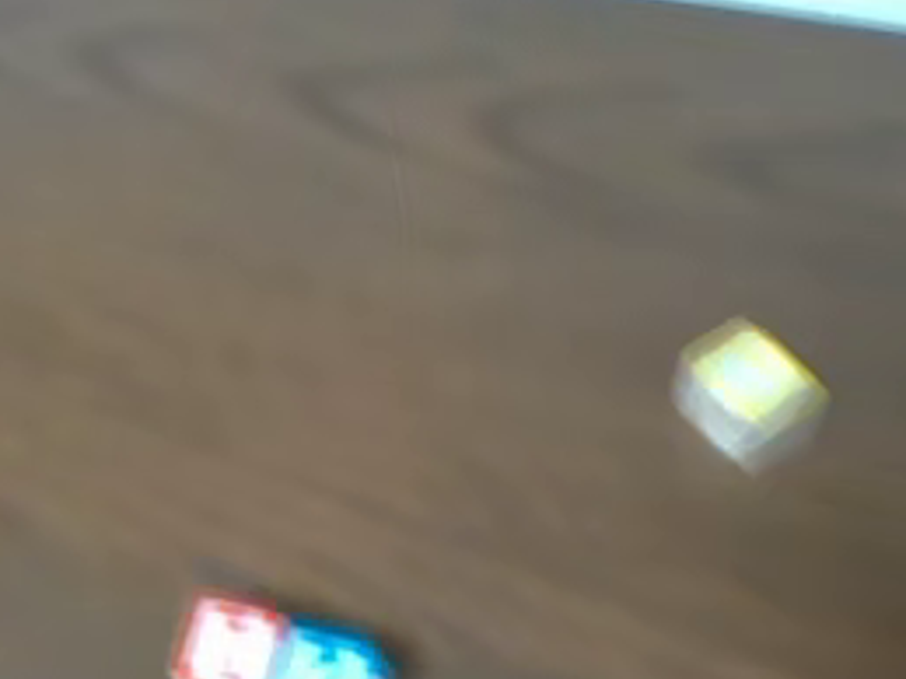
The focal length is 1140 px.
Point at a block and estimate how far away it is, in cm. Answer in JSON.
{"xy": [750, 390], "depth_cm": 39.6}
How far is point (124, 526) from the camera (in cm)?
41.7
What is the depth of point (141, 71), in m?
0.548
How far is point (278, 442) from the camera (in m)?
0.431
